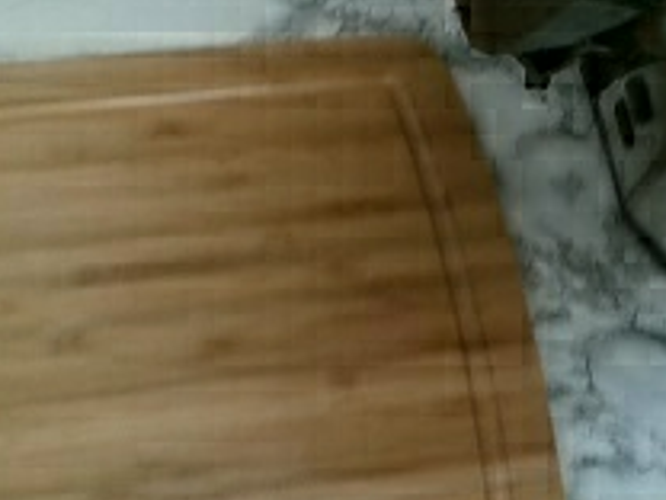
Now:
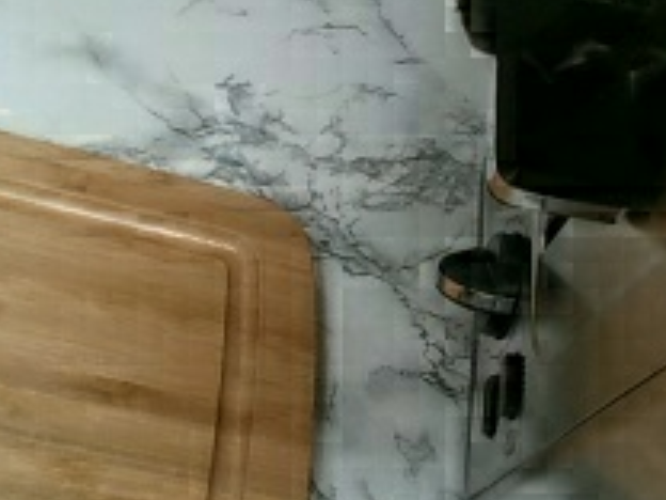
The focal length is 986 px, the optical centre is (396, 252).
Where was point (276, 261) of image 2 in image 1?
[421, 79]
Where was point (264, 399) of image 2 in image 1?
[452, 180]
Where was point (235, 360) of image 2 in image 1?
[421, 160]
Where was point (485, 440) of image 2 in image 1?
[626, 152]
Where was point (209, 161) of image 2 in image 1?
[335, 21]
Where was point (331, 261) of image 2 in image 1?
[456, 67]
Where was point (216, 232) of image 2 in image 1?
[369, 72]
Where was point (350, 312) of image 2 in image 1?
[484, 101]
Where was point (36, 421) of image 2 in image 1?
[305, 244]
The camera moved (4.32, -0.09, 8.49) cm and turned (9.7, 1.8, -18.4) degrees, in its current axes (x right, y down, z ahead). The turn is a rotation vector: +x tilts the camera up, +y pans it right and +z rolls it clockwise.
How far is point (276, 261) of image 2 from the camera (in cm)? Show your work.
Match in image 1: (421, 79)
Lens distortion: small
With the camera's turn undone = (421, 79) rotated by (-9.7, -1.8, 18.4) degrees = (416, 256)
Disparity in x = 416 - 276 = 140 px
Pixels from centre = 416 - 396 = 20 px
Depth = (focal length * move right - pixels from centre * move ahead) / disparity = (986 * 4.32 - 20 * 8.49) / 140 = (4259.52 - 169.8) / 140 = 4089.72 / 140 = 29.2 cm
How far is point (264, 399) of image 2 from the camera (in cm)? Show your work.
Match in image 1: (452, 180)
Lens distortion: small
With the camera's turn undone = (452, 180) rotated by (-9.7, -1.8, 18.4) degrees = (415, 361)
Disparity in x = 415 - 264 = 151 px
Pixels from centre = 415 - 396 = 19 px
Depth = (focal length * move right - pixels from centre * move ahead) / disparity = (986 * 4.32 - 19 * 8.49) / 151 = (4259.52 - 161.31) / 151 = 4098.21 / 151 = 27.1 cm
